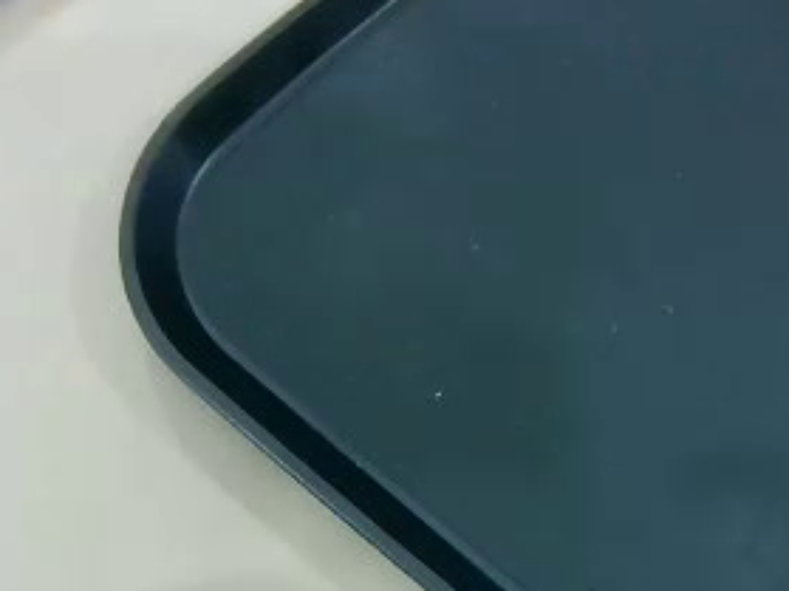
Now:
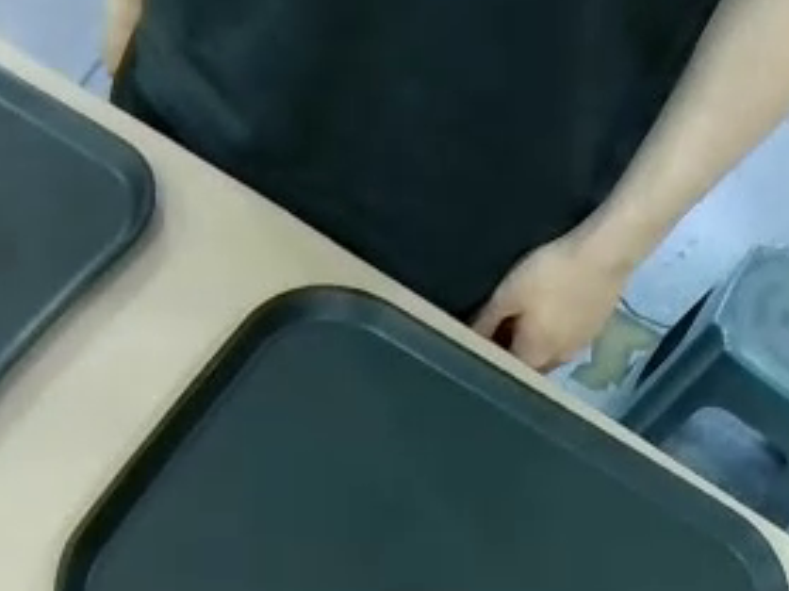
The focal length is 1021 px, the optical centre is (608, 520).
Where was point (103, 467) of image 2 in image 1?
[258, 23]
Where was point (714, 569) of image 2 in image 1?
out of view
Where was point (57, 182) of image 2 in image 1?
out of view
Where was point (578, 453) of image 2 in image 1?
out of view
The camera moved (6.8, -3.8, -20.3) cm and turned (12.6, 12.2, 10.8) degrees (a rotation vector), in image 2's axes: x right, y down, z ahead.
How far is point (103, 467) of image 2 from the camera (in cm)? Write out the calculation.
In image 1: (258, 23)
Lens distortion: too large to triangulate
Estimated depth ≈ 47.0 cm
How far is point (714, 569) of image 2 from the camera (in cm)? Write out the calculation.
In image 1: out of view, so can't triangulate
Estimated depth ≈ 57.4 cm
